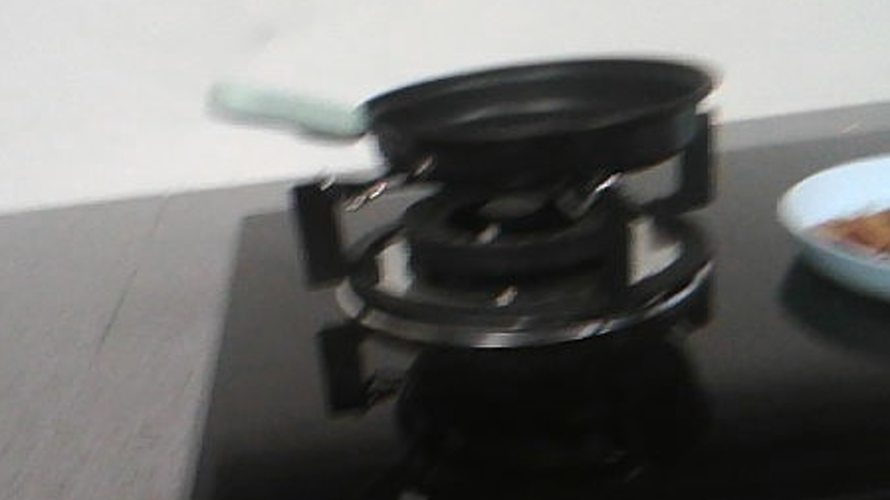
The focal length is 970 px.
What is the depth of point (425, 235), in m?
0.45
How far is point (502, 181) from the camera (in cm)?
38.0
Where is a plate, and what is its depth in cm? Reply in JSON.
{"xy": [869, 185], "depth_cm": 49.2}
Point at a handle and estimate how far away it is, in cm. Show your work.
Pixel: (314, 122)
Opposite edges: (209, 94), (366, 126)
Size in pixels = √((366 - 209)² + (126 - 94)²) = 160 px
Real size ≈ 6.3 cm
Depth = focal length · real size / size in pixels = 970 · 6.3 / 160 = 38.2 cm
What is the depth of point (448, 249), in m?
0.43
